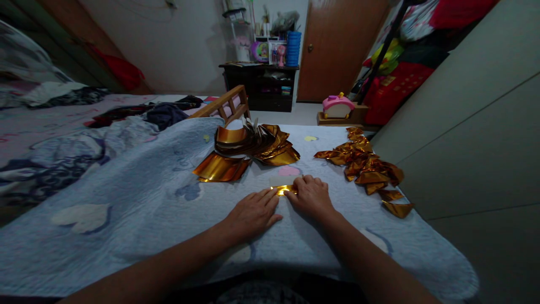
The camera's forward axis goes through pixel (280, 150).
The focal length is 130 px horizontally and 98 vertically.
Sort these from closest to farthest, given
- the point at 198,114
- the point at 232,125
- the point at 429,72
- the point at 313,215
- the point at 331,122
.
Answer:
the point at 313,215 < the point at 198,114 < the point at 232,125 < the point at 429,72 < the point at 331,122

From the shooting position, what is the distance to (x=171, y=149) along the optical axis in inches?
17.18

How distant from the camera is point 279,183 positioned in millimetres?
384

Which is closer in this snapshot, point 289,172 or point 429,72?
point 289,172

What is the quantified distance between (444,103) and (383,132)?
1.226 ft

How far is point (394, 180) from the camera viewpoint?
382 mm

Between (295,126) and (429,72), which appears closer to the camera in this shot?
(295,126)

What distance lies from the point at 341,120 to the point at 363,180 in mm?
956

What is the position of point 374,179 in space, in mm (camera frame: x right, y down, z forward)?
(255, 106, 356)

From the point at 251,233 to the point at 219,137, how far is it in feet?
1.18

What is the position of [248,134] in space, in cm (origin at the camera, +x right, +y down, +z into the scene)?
(-11.0, -6.7, 43.9)

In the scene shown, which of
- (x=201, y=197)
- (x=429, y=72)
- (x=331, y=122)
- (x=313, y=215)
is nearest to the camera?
(x=313, y=215)

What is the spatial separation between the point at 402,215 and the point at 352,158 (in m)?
0.22

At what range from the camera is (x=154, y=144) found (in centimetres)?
38.5

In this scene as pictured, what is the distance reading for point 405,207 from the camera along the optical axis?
321 mm

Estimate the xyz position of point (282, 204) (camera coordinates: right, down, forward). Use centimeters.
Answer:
(0.4, 18.3, 33.0)

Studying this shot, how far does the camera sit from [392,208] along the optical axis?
32.0 centimetres

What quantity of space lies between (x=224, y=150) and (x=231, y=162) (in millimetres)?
89

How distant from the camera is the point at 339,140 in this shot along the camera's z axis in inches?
21.84

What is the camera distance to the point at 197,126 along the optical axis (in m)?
0.54

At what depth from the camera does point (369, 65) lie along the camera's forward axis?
54.44 inches

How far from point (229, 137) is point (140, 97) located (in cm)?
133.9

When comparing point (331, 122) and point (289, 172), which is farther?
point (331, 122)
